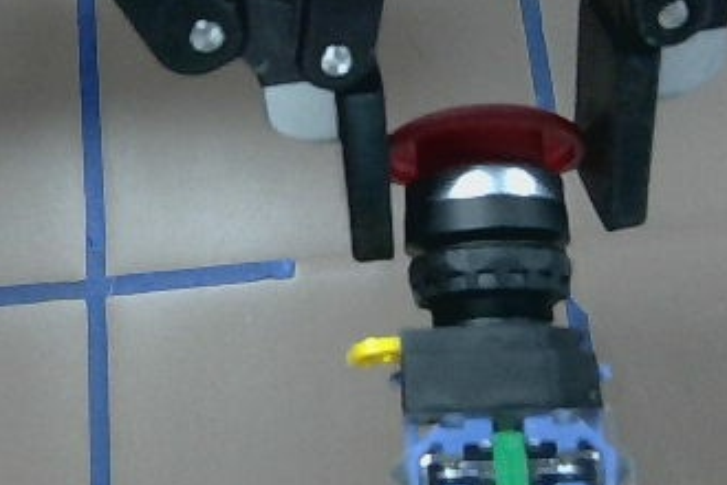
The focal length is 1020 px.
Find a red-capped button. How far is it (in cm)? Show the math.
Location: (448, 139)
Edges: (392, 148), (581, 135)
Apparent span = √((581 - 392)² + (148 - 135)²) = 189 px
Real span ≈ 3.2 cm
Depth = focal length × real span / apparent span = 1020 × 3.2 / 189 = 17.3 cm
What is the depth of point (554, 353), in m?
0.156
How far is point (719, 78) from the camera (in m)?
0.529
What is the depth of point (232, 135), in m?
0.538
